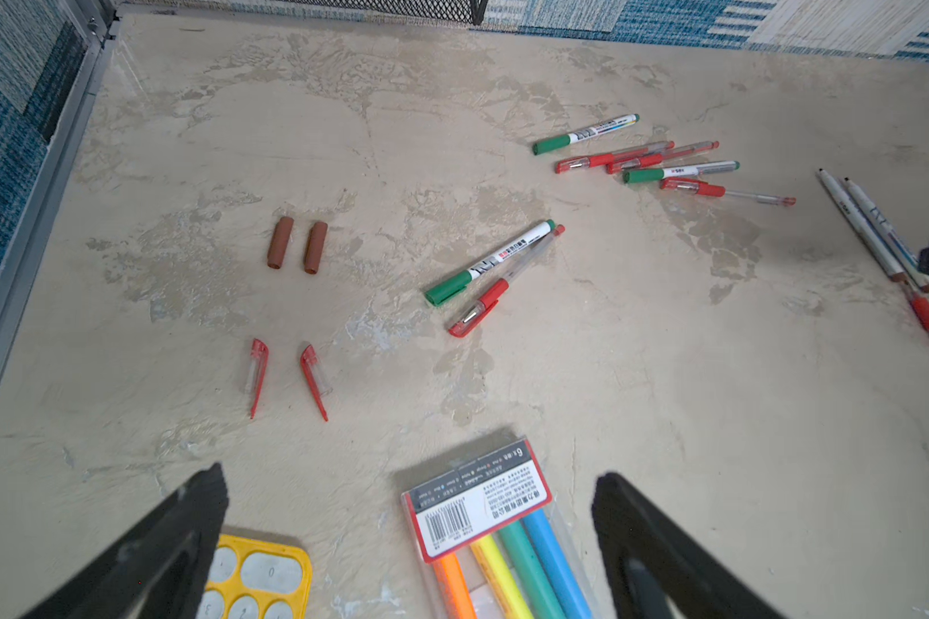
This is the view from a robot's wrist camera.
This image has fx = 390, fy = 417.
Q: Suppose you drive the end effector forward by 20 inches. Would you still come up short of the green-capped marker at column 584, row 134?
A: No
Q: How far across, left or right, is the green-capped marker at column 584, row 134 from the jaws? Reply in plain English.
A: Taken left-right from the claw, the green-capped marker at column 584, row 134 is located 19.3 centimeters to the right.
